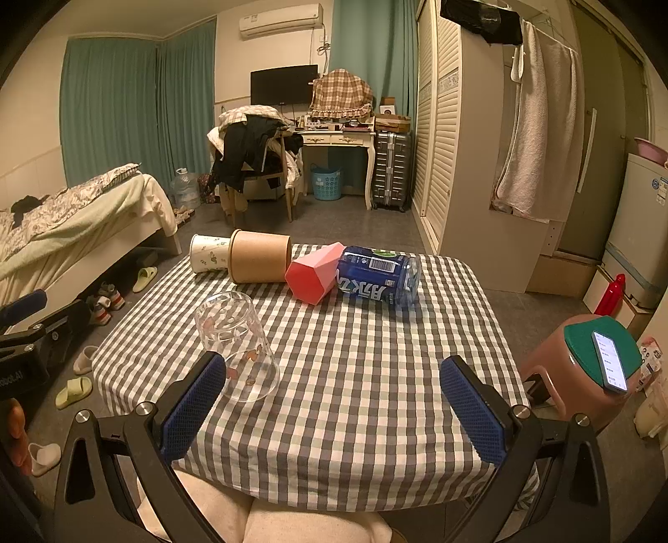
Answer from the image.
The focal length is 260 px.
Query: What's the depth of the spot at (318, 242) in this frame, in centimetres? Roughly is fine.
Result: 172 centimetres, roughly.
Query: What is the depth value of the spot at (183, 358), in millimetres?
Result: Close to 276 millimetres.
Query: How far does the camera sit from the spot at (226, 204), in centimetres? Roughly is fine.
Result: That's 193 centimetres.
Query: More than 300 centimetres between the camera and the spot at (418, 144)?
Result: No
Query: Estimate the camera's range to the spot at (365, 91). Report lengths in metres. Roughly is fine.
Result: Its depth is about 1.98 metres.
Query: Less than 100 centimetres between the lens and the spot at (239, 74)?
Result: No
